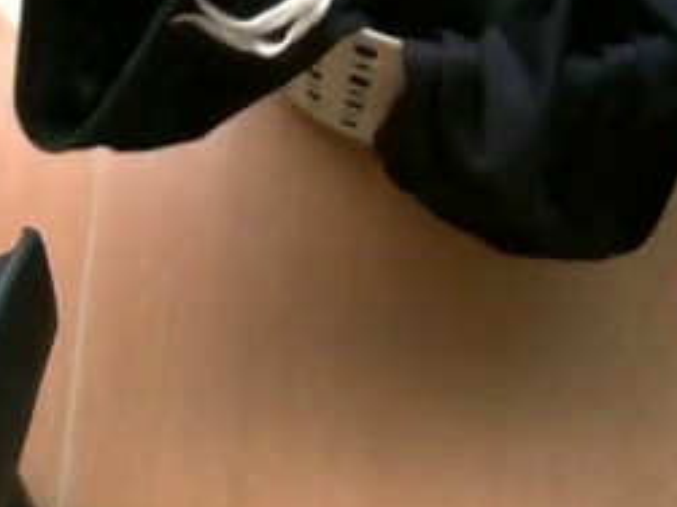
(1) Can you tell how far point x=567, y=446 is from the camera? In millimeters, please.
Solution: 748 mm
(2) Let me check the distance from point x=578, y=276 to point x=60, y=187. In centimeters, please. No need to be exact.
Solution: 46 cm
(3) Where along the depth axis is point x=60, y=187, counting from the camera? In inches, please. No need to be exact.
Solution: 30 in
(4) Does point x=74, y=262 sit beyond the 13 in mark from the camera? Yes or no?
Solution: yes
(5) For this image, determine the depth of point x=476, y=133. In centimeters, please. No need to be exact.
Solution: 46 cm
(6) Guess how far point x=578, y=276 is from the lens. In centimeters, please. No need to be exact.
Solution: 77 cm
